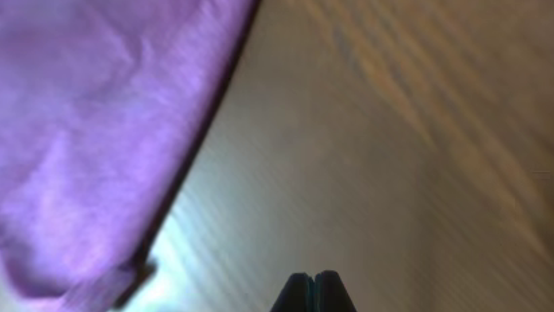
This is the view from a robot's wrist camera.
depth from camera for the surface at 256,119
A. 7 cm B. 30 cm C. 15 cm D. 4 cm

B

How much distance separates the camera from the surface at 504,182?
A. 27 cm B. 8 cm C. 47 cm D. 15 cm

A

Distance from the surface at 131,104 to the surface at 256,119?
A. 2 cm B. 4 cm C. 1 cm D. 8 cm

D

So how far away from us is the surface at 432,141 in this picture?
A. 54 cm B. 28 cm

B

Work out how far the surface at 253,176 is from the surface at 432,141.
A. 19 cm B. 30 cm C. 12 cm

C

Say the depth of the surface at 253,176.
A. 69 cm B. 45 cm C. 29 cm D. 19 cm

C

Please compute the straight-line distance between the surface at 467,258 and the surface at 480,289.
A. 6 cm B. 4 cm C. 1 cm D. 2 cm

D

